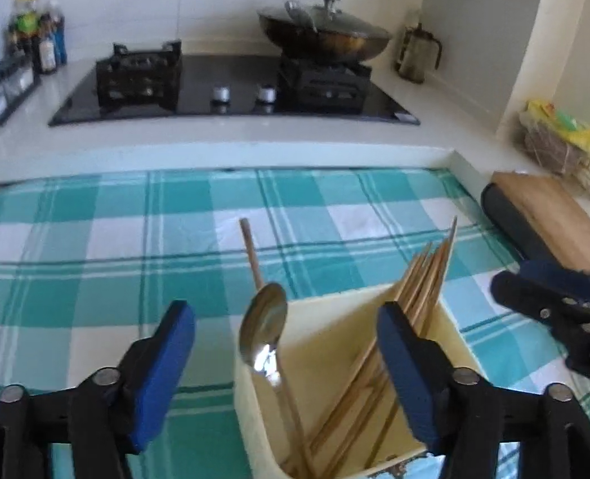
the depth at the wooden cutting board located at [562, 223]? In cm, please. Leave out the unit.
46.8
Which object has the greater depth, the lidded wok located at [323, 29] or the tablecloth located at [72, 285]?
lidded wok
Which of these is closer to the viewer: the spot at pixel [504, 186] or the spot at pixel [40, 443]?
spot at pixel [40, 443]
Depth of the spot at pixel [367, 94] from the viewer? In cm, please. Leave out the unit.
76.1
